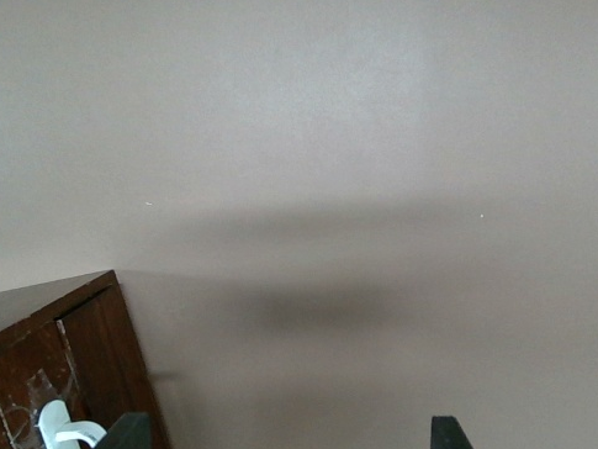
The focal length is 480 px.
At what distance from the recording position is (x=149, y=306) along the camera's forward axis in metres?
0.510

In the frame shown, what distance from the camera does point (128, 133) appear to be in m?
0.480

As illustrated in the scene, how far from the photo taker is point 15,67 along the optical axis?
477 millimetres

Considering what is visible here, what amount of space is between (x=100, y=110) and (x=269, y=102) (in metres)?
0.165

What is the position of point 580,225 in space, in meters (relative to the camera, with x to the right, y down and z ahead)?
(0.281, 0.000, 0.463)

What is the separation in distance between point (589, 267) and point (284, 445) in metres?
0.380

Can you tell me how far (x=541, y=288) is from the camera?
1.563 feet

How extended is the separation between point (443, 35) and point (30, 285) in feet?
1.601

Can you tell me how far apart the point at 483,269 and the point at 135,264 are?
1.180ft

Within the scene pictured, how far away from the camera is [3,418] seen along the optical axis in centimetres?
32.0

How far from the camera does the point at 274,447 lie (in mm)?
529

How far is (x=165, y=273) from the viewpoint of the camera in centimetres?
50.2

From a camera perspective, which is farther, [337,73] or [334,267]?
[334,267]

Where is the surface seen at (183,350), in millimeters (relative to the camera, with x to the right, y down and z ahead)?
(-125, 137, 516)

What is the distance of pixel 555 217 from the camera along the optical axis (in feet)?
1.520

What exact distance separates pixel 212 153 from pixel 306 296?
17.2 cm

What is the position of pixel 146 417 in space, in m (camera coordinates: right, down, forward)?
(-0.048, 0.060, 0.148)

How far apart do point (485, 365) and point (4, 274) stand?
52.0 centimetres

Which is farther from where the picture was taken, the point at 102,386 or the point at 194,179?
the point at 194,179

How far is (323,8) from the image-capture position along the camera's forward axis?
1.467 feet
